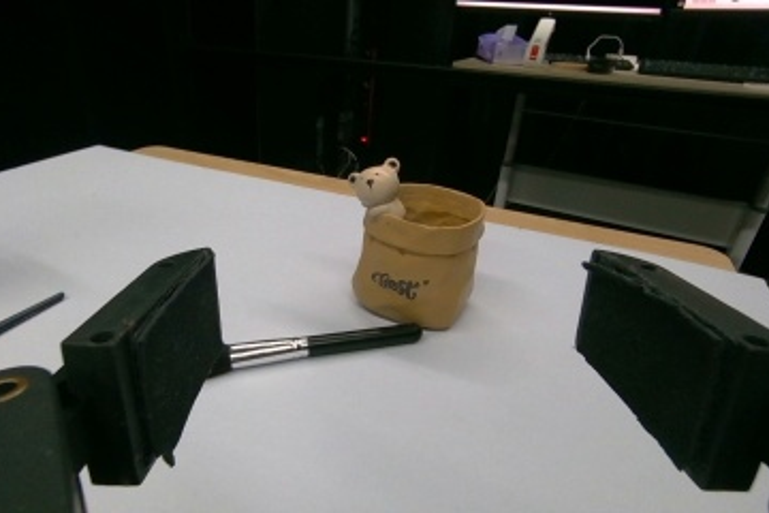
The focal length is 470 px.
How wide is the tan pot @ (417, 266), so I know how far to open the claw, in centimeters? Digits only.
7
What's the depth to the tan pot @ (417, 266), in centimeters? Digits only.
29
